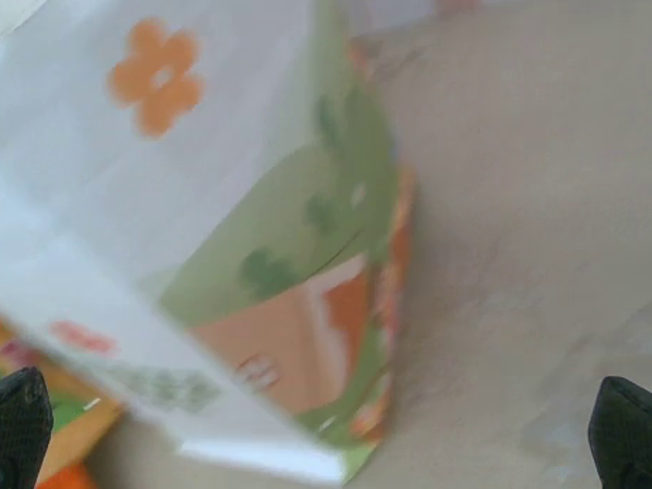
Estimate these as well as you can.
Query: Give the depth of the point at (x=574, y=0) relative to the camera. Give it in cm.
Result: 45.4 centimeters
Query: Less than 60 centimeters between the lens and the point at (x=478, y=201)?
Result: yes
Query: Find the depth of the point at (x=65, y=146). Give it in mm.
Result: 117 millimeters
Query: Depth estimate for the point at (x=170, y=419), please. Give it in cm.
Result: 27.3 centimeters
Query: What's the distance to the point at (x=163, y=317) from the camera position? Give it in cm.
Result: 16.2 centimeters
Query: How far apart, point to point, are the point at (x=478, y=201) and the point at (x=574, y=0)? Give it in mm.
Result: 222 millimeters
